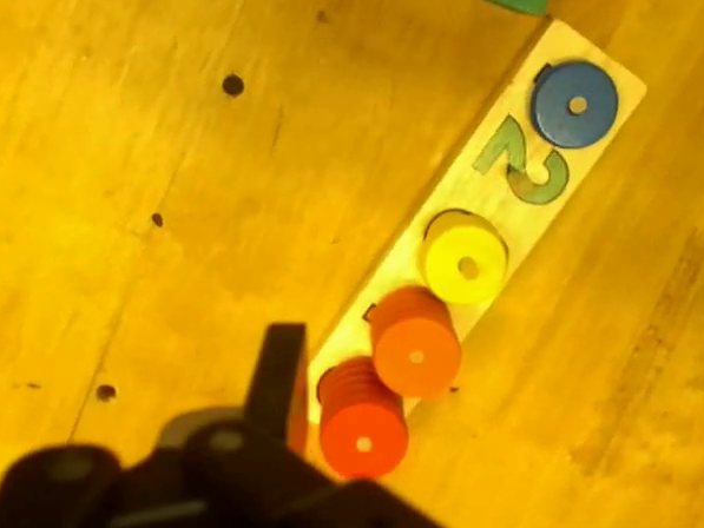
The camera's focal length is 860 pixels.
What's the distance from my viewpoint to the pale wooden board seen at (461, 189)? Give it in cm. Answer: 38.3 centimetres
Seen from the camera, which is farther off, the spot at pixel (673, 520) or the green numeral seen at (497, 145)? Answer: the spot at pixel (673, 520)
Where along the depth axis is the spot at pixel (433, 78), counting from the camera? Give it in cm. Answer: 37.9 centimetres
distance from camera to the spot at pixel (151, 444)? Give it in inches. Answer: 16.9 inches
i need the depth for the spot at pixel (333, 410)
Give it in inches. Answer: 14.5 inches
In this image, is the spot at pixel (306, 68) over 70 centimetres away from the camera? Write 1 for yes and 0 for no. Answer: 0
